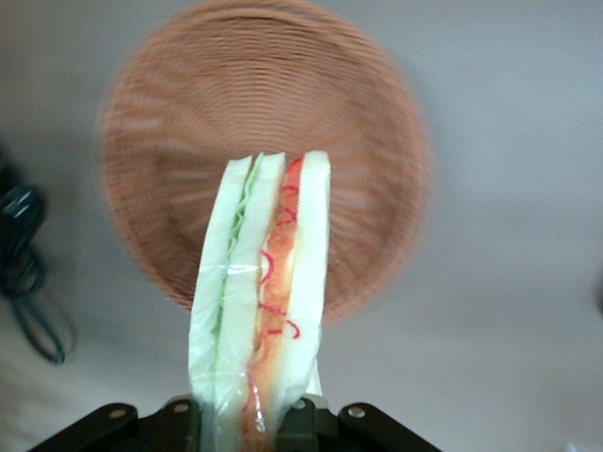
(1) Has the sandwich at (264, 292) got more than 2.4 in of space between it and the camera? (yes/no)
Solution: Yes
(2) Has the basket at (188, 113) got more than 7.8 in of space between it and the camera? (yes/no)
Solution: Yes
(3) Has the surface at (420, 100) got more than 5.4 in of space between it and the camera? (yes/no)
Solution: Yes
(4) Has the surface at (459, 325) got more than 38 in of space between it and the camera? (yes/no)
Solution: No
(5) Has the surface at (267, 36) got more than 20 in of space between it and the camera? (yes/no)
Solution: No
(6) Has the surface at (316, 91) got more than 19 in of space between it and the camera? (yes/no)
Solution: No
